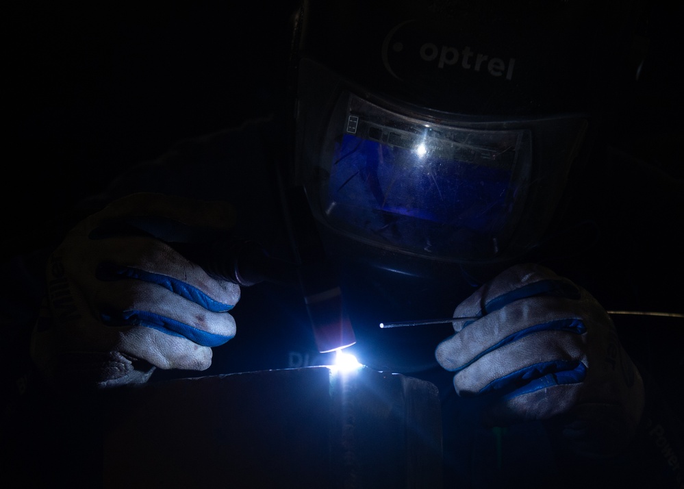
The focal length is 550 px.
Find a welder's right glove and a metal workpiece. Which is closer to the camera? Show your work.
Welder's right glove: pixel (134, 294), depth ≈ 41.6 cm
Metal workpiece: pixel (279, 432), depth ≈ 34.1 cm
Depths: 34.1 < 41.6
Closer: metal workpiece
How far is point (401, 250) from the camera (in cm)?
53.4
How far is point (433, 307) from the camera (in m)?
0.577
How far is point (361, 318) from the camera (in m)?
0.572
